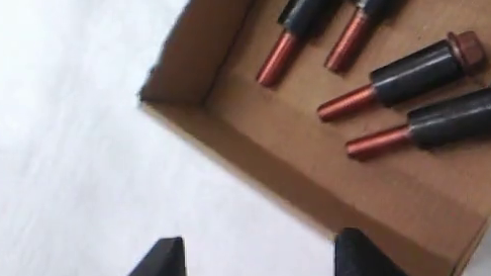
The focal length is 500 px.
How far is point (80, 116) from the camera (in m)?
0.312
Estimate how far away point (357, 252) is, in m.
0.103
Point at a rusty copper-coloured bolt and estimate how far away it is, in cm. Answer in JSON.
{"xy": [489, 111], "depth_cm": 19.2}
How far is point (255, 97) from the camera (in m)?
0.257
